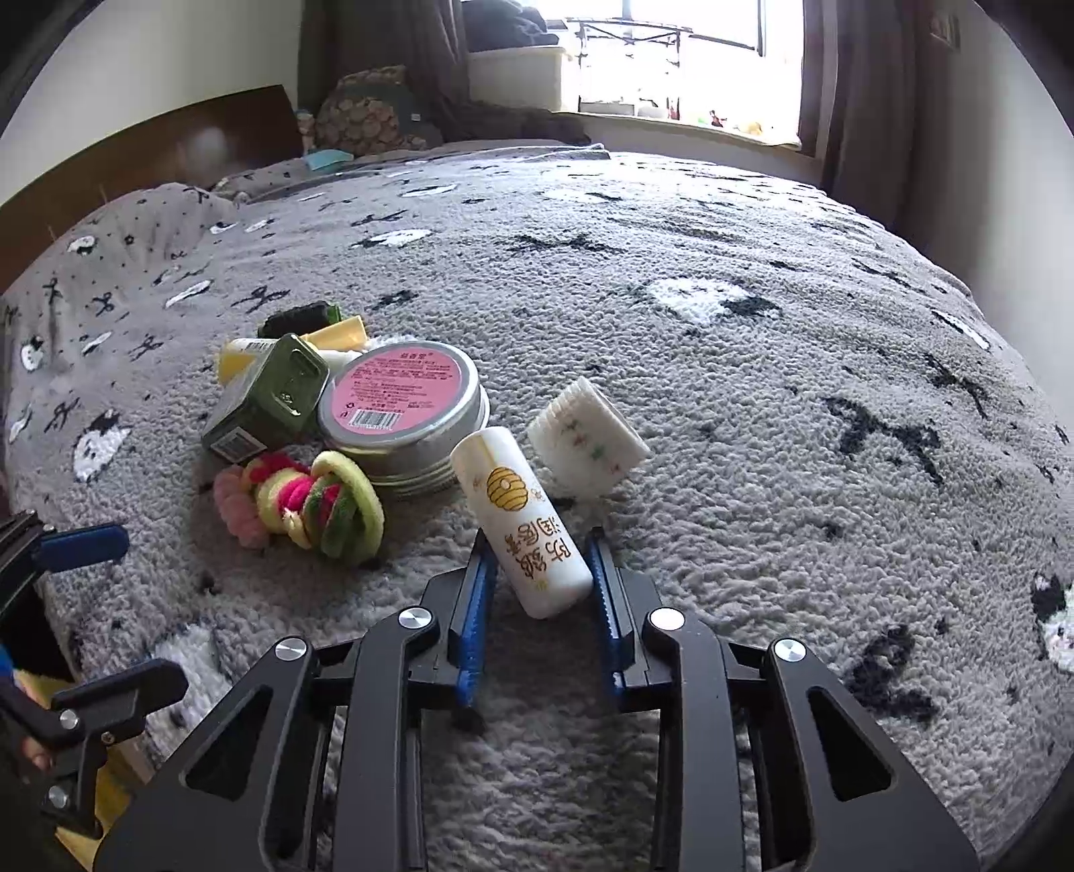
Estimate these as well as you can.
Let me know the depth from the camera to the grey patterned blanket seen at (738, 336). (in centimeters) 21 centimeters
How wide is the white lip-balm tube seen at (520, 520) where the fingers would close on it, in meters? 0.02 meters
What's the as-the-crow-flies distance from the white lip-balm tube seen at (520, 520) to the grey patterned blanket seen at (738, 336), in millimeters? 179 millimeters
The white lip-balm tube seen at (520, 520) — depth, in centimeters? 10 centimeters
